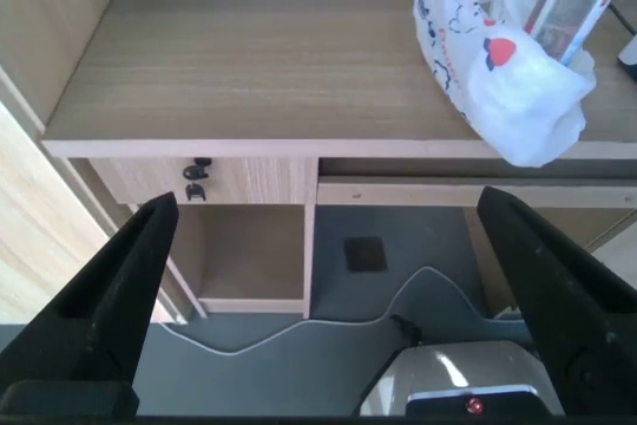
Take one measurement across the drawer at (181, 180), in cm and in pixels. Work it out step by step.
True size ≈ 28.3 cm
Endpoints: (103, 180), (315, 180)
Size in pixels = 315 - 103 = 212 px
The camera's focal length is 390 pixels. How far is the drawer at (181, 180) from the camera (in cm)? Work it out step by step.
Depth = focal length * true size / size in pixels = 390 * 28.3 / 212 = 52.1 cm
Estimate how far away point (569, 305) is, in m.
0.09
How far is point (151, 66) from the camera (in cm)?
50.7
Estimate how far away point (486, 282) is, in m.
1.06
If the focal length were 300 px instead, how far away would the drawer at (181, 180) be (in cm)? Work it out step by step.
Depth = focal length * true size / size in pixels = 300 * 28.3 / 212 = 40.0 cm
